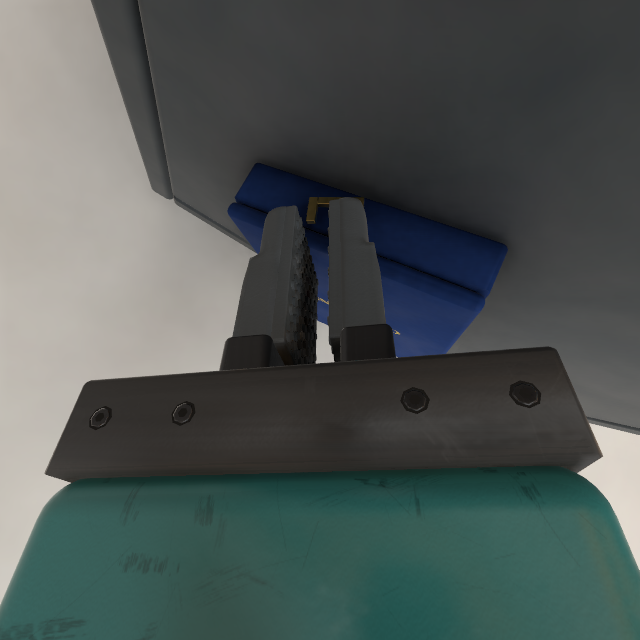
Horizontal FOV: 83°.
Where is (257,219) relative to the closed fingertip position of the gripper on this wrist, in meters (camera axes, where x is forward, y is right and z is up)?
(0.033, -0.029, 0.019)

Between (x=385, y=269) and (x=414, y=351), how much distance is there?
0.372ft

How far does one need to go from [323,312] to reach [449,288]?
138mm

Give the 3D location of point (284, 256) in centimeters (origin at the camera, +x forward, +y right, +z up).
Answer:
(10.1, -1.0, 1.8)

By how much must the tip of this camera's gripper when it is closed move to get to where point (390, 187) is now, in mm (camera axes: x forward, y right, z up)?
(13, 27, 26)

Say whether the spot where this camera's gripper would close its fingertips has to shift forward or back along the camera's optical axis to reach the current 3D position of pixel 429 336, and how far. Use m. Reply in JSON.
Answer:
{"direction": "forward", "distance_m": 0.065}

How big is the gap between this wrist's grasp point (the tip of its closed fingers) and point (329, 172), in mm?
43

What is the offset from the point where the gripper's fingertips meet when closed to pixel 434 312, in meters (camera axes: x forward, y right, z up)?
(0.028, 0.049, -0.023)

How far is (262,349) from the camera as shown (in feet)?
0.266

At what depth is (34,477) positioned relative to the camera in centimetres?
31.0

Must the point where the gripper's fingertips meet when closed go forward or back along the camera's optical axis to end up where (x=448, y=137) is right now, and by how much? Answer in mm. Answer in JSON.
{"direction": "back", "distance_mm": 22}

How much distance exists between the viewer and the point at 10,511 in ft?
0.999

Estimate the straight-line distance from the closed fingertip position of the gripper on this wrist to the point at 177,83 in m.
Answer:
0.092

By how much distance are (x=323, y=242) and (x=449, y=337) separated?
0.262 ft

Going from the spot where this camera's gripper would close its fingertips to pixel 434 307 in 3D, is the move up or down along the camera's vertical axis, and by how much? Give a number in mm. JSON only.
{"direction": "down", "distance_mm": 21}

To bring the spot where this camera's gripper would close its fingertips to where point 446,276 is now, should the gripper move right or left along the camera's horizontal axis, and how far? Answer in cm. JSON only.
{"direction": "right", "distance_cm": 4.8}

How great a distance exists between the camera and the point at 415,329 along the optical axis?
194 millimetres

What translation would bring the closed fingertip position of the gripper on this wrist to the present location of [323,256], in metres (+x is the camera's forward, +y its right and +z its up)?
(0.030, 0.001, 0.002)

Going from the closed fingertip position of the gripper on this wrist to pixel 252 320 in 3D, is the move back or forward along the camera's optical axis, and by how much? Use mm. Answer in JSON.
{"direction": "back", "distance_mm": 41}

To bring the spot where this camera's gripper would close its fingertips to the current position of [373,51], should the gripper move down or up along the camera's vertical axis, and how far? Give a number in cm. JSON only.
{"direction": "up", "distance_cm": 4.3}
